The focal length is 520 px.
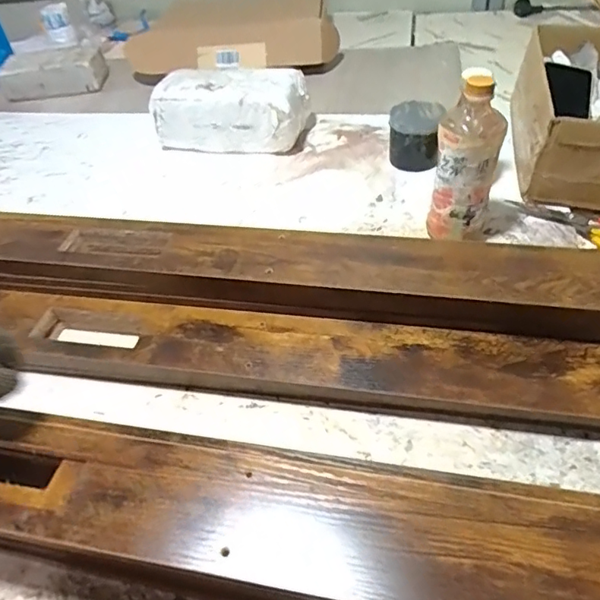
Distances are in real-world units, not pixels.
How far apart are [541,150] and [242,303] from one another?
0.434 m

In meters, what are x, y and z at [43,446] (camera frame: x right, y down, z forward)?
(-0.207, 0.118, 0.420)

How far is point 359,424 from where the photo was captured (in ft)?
1.642

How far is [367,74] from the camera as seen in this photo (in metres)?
1.064

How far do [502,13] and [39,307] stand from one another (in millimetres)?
1185

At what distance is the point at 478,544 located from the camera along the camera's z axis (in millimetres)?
336

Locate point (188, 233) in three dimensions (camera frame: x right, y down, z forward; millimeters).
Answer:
(-129, -77, 604)

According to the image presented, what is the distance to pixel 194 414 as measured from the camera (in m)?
0.535

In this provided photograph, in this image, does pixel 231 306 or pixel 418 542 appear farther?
pixel 231 306

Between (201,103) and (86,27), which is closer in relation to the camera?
(201,103)

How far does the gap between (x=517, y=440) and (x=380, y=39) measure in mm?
1021

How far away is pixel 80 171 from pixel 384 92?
0.608m

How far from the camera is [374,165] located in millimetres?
826

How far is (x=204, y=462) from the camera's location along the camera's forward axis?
0.396 metres

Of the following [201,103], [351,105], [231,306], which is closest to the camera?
[231,306]

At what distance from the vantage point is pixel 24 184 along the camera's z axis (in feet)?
3.022

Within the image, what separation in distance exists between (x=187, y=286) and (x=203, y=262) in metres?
0.035

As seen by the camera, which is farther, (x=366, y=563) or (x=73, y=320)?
(x=73, y=320)

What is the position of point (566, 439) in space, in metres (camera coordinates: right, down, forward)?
(0.243, 0.127, 0.475)

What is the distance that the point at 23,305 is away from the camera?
62.7cm

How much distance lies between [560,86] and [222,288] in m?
0.615

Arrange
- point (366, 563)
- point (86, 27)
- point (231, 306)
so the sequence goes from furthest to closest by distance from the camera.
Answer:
point (86, 27) > point (231, 306) > point (366, 563)

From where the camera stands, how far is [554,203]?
2.351ft
